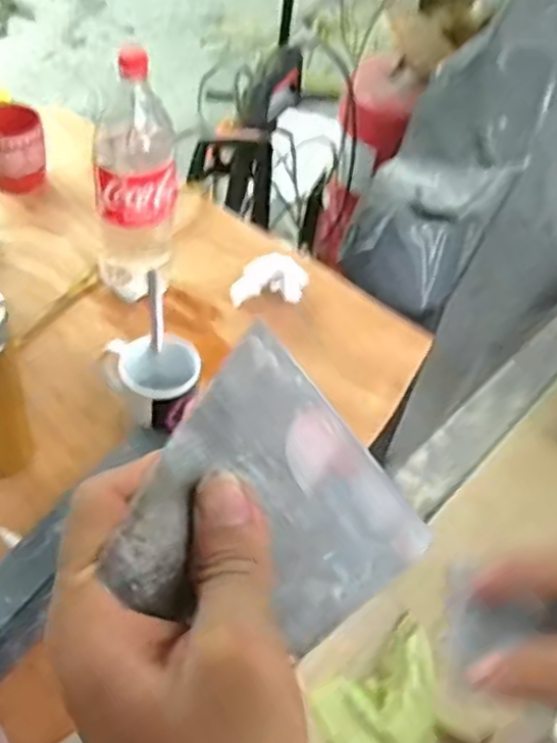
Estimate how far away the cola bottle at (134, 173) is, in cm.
86.0
